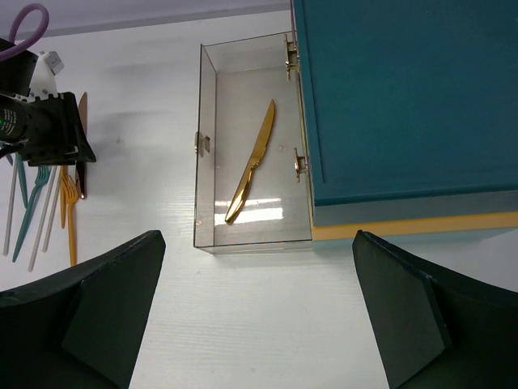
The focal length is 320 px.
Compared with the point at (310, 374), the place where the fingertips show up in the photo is higher.
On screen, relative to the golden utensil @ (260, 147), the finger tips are lower.
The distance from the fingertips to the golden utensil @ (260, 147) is 36.4 cm.
